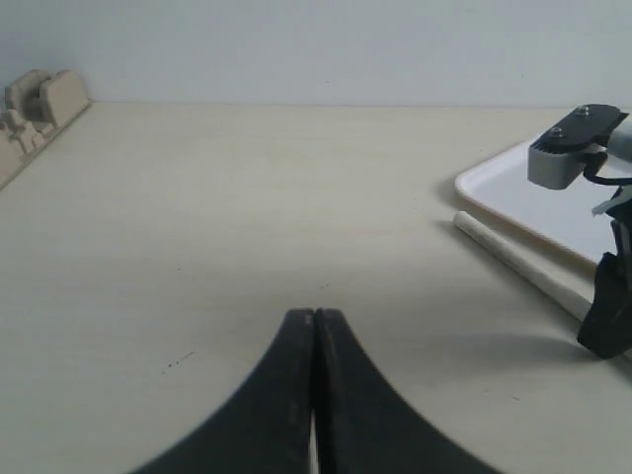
Relative to the camera, is point x=81, y=416 nearer than point x=124, y=234? Answer yes or no. Yes.
Say the depth of point x=544, y=105. Answer in m. 0.651
how far away is point x=53, y=16 from the camera in this shot
Answer in m. 0.607
Where along the depth axis is point x=78, y=353, counting from the camera (m)? 0.330
what depth is point x=140, y=351 at
Answer in m. 0.330
Point x=103, y=441: less than 0.42 m from camera? Answer yes or no. Yes.
